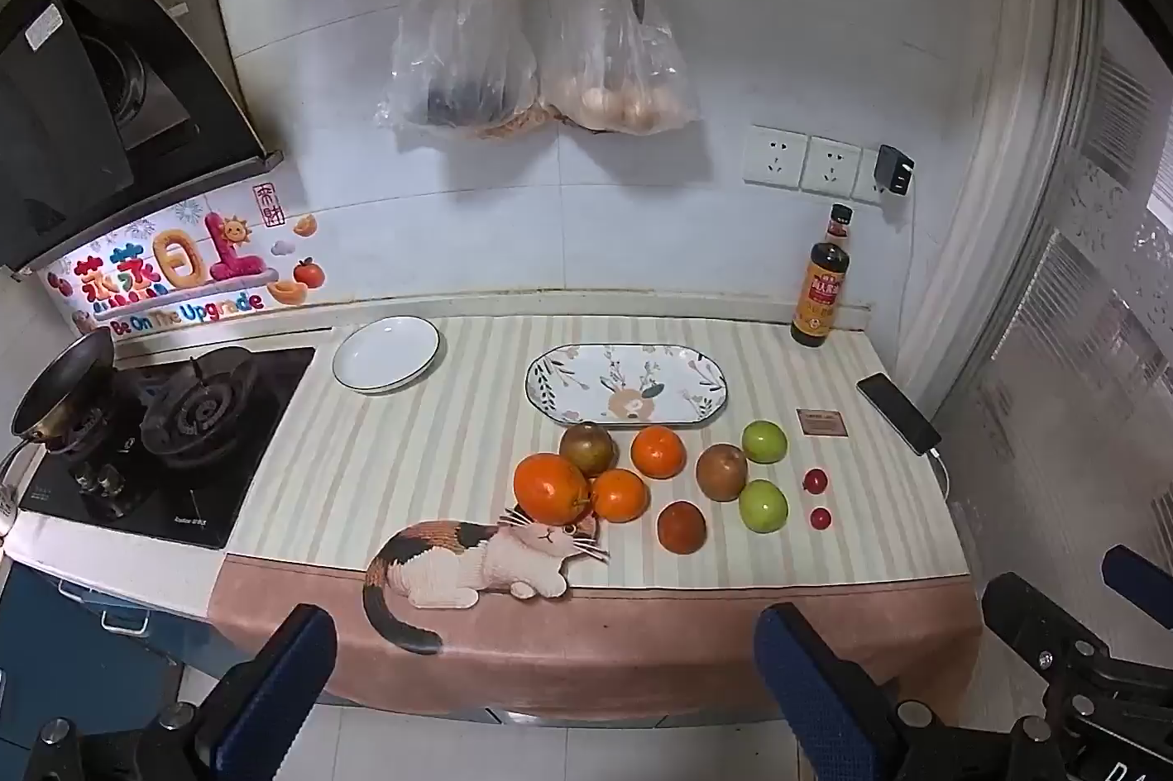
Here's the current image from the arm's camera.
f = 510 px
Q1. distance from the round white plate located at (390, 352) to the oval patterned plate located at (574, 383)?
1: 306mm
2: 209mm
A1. 1

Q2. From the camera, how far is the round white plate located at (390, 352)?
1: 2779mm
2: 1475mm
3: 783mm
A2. 3

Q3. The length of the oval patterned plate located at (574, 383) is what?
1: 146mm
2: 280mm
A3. 2

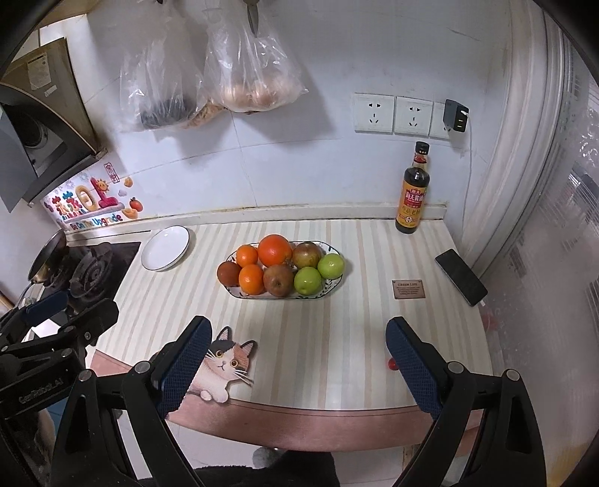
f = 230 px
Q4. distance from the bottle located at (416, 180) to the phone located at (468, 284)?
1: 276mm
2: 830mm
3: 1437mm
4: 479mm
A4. 1

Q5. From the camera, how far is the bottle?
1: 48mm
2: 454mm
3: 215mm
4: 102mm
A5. 2

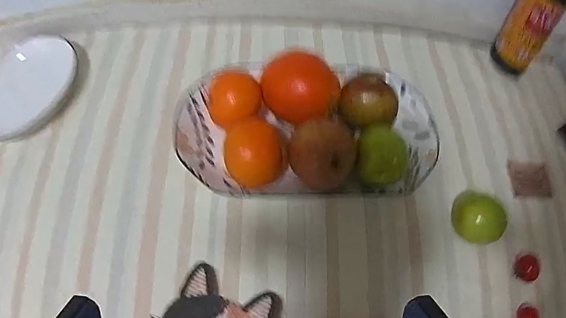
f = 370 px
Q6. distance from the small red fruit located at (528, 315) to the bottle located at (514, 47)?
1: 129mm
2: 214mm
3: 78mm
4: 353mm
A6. 4

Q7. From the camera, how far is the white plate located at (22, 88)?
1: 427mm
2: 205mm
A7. 1

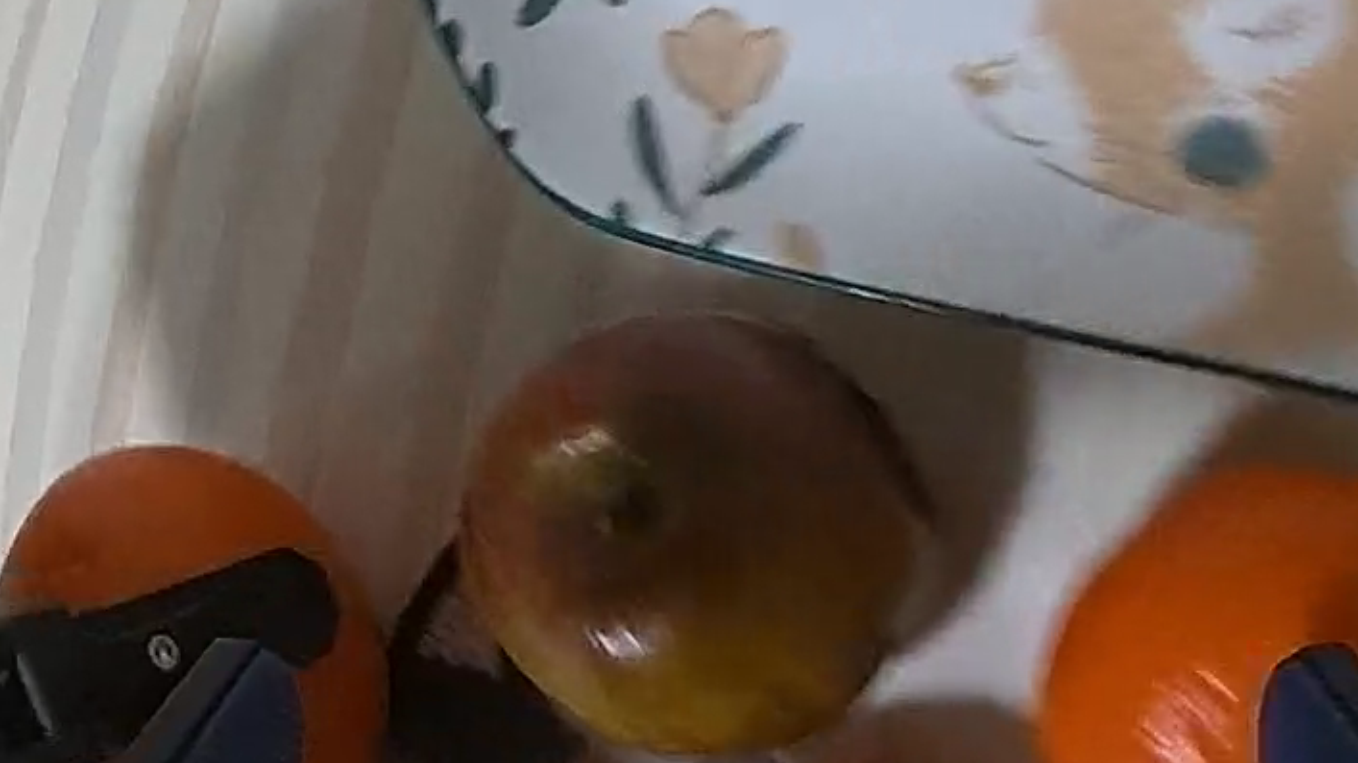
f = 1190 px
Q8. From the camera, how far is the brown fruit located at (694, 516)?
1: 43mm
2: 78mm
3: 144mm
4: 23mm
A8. 3

